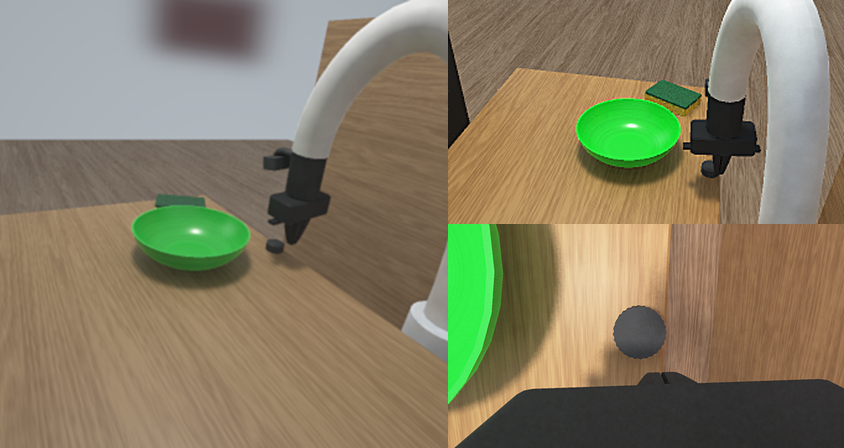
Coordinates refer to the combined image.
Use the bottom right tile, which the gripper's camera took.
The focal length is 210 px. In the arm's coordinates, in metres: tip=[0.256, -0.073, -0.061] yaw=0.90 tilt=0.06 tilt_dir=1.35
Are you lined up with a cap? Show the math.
Cap: at (639, 332)
Going straight down, the gripper lands at: (655, 366)
Error right in the picture ≈ -0.012 m
Error up in the picture ≈ 0.028 m
Picture right, in the arm's axes = (cos(yaw), sin(yaw)) = (cos(0.90), sin(0.90)) = (0.622, 0.783)
Picture up, in the arm's axes = (-sin(yaw), cos(yaw)) = (-0.783, 0.622)
Move = error right × picture right + error up × picture up = -0.012 × (0.622, 0.783) + 0.028 × (-0.783, 0.622) = (-0.029, 0.008) m
New position = tip + move = (0.256, -0.073) + (-0.029, 0.008) = (0.227, -0.065) m
Distance to move = √((-0.029)² + 0.008²) = 0.030 m
Lined up (within 0.02 m)? 0.030 ≥ 0.02, so no
